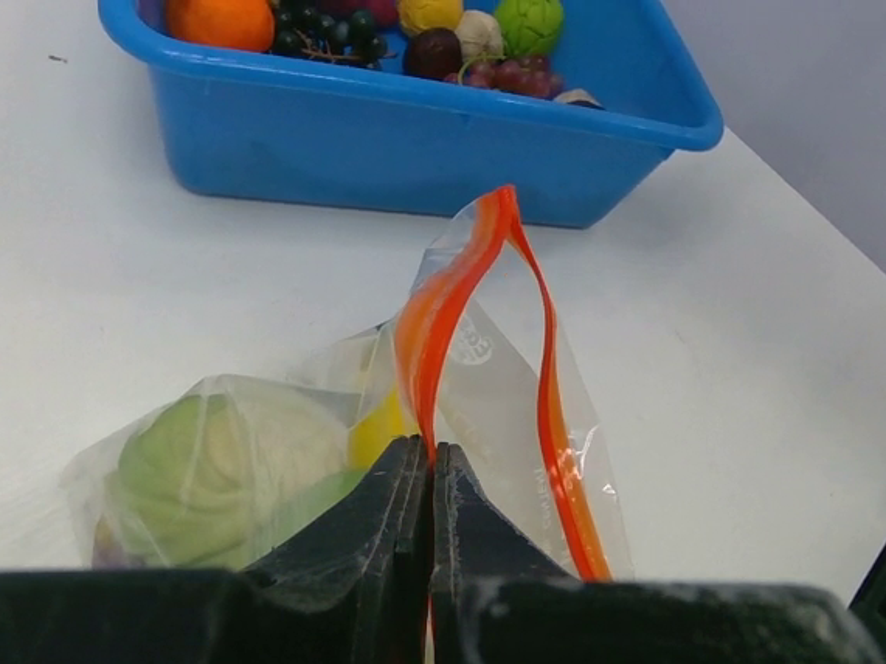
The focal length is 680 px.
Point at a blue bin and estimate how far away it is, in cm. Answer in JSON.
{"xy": [287, 131], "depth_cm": 39.2}
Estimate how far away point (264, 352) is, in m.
0.40
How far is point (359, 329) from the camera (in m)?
0.43
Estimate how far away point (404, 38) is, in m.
0.60
